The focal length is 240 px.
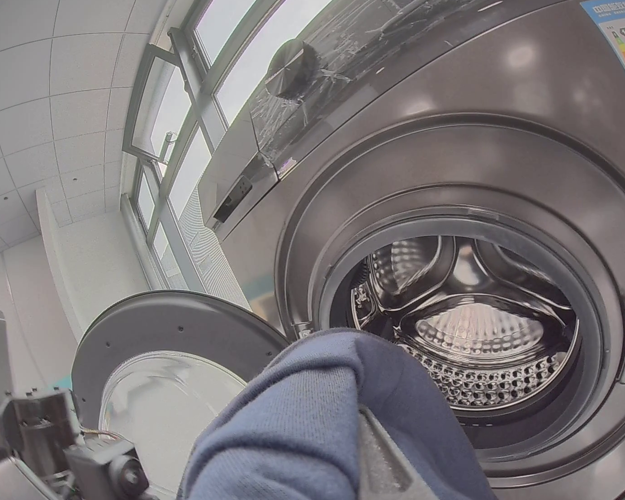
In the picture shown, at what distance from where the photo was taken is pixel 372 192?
0.698 feet

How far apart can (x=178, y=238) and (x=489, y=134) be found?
3186 mm

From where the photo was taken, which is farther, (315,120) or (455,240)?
(455,240)

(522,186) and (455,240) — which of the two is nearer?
(522,186)

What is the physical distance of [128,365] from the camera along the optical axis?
0.28 metres

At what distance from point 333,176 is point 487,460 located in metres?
0.40

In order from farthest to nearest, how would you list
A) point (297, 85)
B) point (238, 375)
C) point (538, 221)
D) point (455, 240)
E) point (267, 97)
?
point (455, 240), point (238, 375), point (267, 97), point (297, 85), point (538, 221)

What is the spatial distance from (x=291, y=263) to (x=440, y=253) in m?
0.32

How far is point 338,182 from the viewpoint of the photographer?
0.754 ft

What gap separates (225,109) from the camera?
154.0 cm

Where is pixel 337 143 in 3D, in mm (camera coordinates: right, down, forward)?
(22, -100, 210)

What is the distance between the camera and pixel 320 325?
31.1 cm

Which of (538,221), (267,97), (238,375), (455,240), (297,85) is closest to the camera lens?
(538,221)

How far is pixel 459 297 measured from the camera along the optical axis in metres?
0.44

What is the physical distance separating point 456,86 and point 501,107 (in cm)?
3.5

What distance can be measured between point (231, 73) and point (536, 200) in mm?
1859

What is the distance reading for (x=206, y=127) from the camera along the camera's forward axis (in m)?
1.51

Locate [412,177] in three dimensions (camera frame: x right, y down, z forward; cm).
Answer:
(8.2, -6.3, 18.4)

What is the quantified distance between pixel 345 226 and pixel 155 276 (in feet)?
14.17

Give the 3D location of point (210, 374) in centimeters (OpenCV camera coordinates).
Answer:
(-14.8, 17.2, 29.1)

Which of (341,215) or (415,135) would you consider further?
(341,215)

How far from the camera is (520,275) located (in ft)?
1.12

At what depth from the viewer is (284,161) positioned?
0.26m
